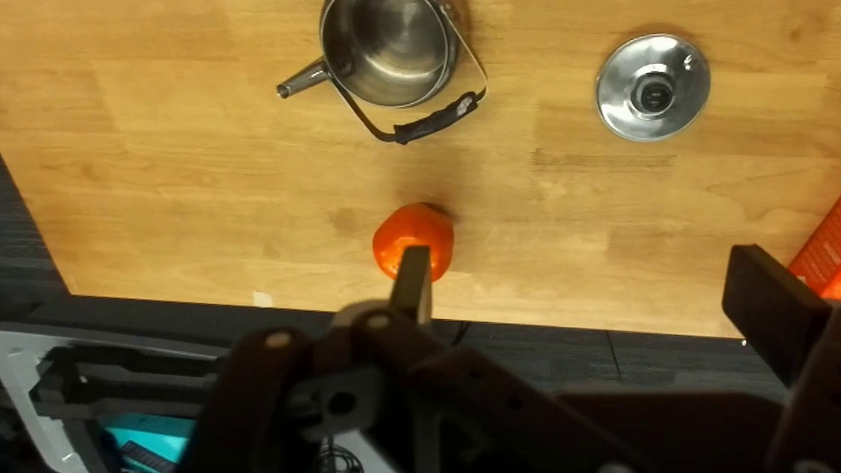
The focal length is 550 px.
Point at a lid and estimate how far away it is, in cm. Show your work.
Position in the image: (654, 74)
Edge pixels: (596, 87), (709, 87)
Apparent size = 709 - 596 = 113 px
Actual size ≈ 9.4 cm
Depth = focal length * actual size / apparent size = 550 * 9.4 / 113 = 45.8 cm
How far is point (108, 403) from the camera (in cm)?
112.6
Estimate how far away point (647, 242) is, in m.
0.573
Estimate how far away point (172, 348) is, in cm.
116.3
